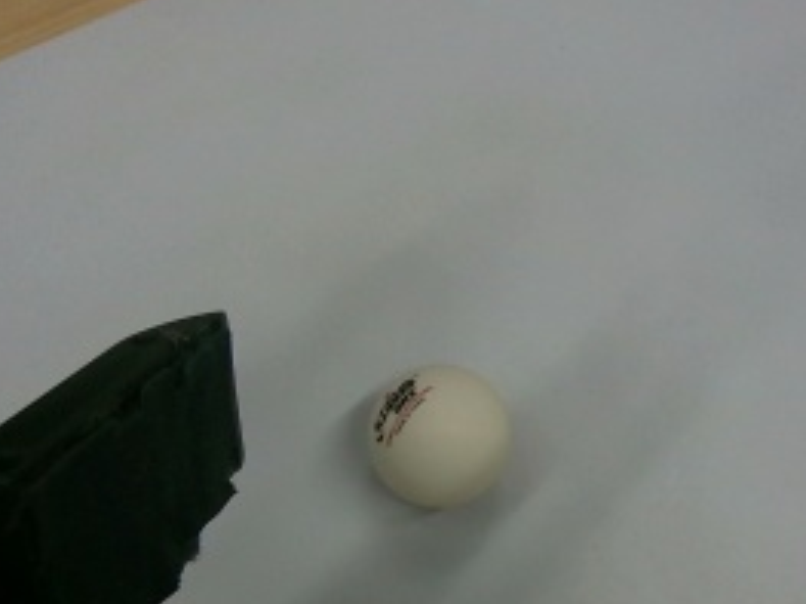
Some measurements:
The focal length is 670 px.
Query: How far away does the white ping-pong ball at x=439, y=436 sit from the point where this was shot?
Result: roughly 0.173 m
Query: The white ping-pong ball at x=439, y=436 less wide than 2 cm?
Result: nope
